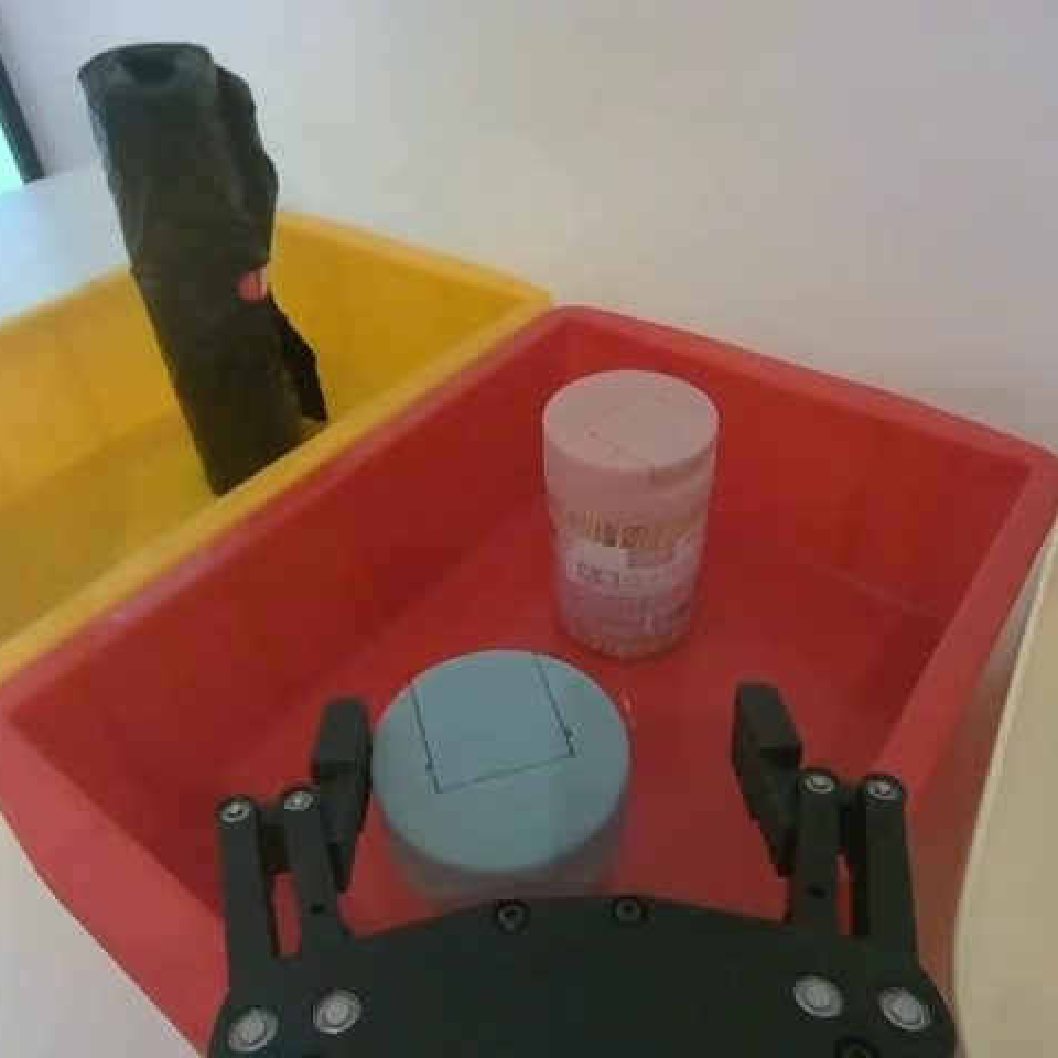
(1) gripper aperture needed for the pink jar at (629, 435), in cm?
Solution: Best guess: 4.4 cm.
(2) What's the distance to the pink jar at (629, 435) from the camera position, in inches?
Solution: Close to 9.4 in.
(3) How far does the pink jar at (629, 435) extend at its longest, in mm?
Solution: Around 89 mm, longest side.
